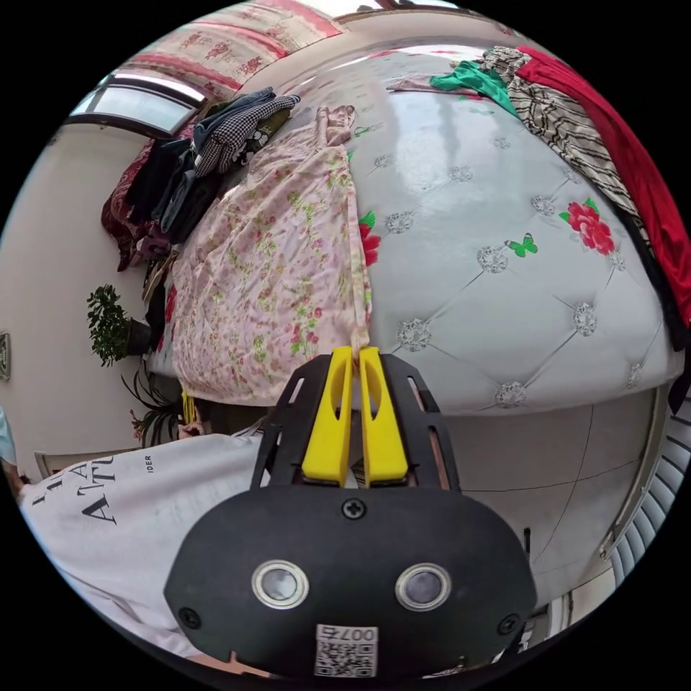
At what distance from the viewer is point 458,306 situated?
183mm

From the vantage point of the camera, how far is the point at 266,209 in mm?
344

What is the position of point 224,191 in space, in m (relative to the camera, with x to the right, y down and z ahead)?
(-0.489, -0.648, 0.566)

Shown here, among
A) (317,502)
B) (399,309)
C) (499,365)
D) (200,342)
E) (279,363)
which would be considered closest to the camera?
(317,502)

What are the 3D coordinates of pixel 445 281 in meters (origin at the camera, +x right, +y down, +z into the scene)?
(0.105, -0.075, 0.190)

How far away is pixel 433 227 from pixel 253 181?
0.51 meters

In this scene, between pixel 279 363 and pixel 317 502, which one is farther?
pixel 279 363

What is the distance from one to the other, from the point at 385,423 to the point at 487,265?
202 millimetres

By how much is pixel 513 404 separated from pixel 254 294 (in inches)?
16.50

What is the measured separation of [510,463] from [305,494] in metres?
1.20

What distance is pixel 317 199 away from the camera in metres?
0.29

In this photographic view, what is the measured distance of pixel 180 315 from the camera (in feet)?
1.89

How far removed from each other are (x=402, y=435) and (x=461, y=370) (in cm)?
14.7

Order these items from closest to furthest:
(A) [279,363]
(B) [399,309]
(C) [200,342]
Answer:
(B) [399,309] < (A) [279,363] < (C) [200,342]

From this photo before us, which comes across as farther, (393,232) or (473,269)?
(393,232)

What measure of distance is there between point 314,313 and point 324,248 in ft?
0.32

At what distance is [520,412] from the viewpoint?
0.545 feet

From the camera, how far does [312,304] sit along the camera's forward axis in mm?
268

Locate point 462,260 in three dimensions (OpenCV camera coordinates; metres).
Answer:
(0.125, -0.098, 0.182)

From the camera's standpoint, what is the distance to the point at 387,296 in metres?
0.22

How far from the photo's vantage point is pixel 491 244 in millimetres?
167

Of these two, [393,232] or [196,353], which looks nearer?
[393,232]

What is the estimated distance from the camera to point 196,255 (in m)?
0.56
